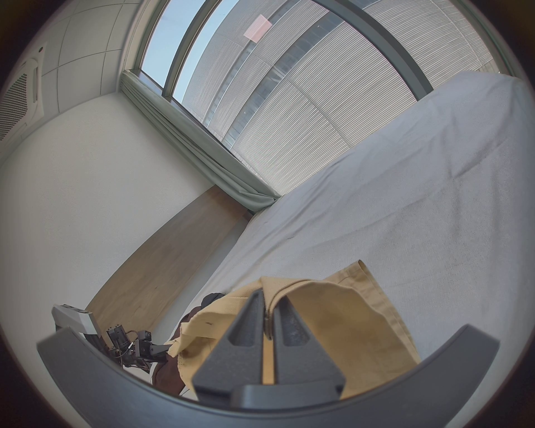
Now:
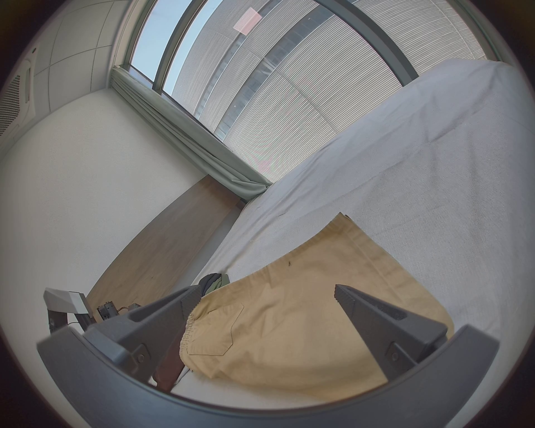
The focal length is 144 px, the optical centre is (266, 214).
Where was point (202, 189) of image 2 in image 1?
[210, 199]
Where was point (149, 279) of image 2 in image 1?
[153, 290]
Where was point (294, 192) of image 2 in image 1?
[303, 213]
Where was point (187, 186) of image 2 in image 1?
[194, 196]
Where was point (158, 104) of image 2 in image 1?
[166, 111]
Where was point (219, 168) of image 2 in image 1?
[227, 179]
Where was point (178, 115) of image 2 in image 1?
[187, 124]
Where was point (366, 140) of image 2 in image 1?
[382, 162]
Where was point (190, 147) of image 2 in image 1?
[198, 156]
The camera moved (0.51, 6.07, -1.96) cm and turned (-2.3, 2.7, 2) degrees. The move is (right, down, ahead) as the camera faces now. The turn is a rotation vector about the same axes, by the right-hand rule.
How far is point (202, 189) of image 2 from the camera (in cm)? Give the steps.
In image 1: (210, 199)
Lens distortion: small
With the camera's turn undone = (210, 199) rotated by (2.3, -2.7, -2) degrees = (201, 195)
Parallax in y = 195 - 189 = 6 px, too small to triangulate
Depth by eye ≈ 119.4 cm
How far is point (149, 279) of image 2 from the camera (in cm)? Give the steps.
In image 1: (153, 290)
Lens distortion: too large to triangulate
Depth by eye ≈ 67.7 cm
